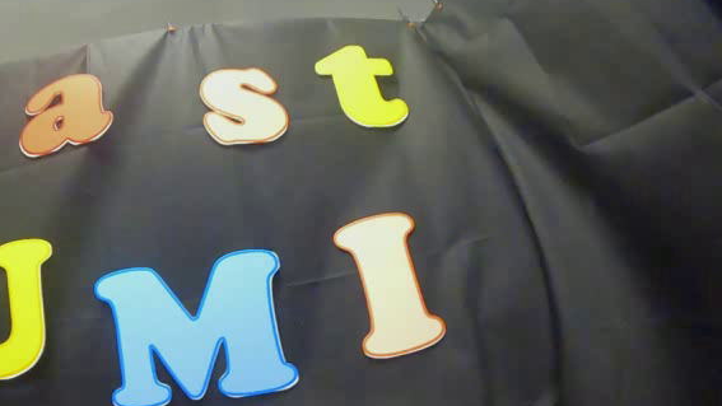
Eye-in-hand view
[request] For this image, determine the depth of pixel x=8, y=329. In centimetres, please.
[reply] 54.9 cm.
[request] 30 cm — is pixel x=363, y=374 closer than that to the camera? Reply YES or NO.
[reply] NO.
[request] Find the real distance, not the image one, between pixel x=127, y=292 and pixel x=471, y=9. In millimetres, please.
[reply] 1209 mm.
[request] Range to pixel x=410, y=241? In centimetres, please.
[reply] 86.0 cm.
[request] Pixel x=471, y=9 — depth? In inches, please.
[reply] 41.7 in.
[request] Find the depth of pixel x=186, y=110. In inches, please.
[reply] 34.7 in.
